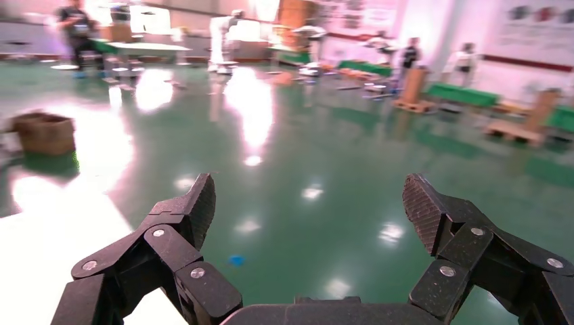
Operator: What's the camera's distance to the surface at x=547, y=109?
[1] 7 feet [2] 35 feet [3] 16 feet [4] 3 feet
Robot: [3] 16 feet
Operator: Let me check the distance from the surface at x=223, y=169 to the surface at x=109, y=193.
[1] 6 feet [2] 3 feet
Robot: [2] 3 feet
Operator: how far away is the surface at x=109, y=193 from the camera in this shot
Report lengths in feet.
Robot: 7 feet.
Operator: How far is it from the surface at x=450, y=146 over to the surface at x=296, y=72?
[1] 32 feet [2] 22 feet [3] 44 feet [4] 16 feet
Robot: [4] 16 feet
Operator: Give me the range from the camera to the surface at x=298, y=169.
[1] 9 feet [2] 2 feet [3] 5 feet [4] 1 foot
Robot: [1] 9 feet
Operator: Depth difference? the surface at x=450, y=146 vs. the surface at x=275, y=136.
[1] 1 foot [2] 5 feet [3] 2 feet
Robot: [3] 2 feet
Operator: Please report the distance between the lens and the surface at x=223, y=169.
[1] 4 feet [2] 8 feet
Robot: [2] 8 feet
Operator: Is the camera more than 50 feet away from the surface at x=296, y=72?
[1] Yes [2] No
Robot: [2] No
